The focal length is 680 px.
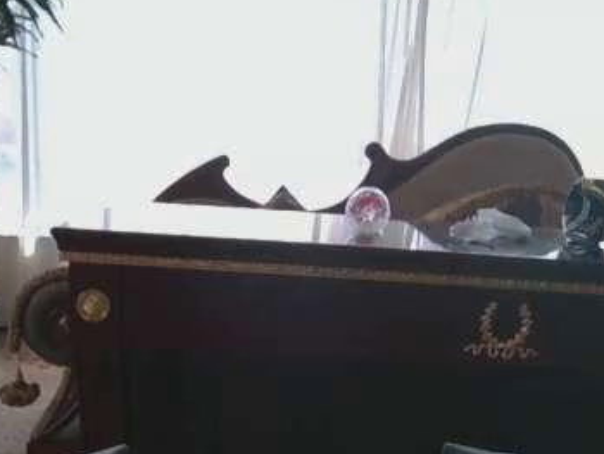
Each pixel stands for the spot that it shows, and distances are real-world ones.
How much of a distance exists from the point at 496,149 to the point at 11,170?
2102 millimetres

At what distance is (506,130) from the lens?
2567 mm

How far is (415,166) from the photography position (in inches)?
101.73

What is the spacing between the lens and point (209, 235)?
852mm

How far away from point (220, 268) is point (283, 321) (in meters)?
0.109

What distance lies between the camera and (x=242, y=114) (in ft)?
10.251

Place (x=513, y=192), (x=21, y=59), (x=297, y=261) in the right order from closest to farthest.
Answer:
(x=297, y=261), (x=513, y=192), (x=21, y=59)

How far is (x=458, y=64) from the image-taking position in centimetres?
320.6

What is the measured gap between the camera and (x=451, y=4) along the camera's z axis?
3.182m

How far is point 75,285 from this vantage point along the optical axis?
2.774ft

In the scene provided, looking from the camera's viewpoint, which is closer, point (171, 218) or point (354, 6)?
point (171, 218)

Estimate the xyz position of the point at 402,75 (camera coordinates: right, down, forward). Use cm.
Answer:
(44.3, -66.9, 316.5)

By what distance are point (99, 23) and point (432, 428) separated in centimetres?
262.3

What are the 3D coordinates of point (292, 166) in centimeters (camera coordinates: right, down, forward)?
(-4.9, -27.1, 317.1)

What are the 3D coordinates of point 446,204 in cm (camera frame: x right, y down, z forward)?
(51.3, -7.6, 251.6)

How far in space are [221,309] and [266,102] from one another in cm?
236.3

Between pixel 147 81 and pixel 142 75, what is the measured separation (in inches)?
1.46

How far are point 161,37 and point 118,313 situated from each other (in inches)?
95.46

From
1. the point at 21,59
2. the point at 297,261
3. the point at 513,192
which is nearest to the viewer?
the point at 297,261

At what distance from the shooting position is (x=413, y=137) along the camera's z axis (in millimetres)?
3192

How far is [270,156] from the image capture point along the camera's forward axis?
3.154 metres

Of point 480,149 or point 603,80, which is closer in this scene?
point 480,149

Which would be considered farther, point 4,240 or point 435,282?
point 4,240
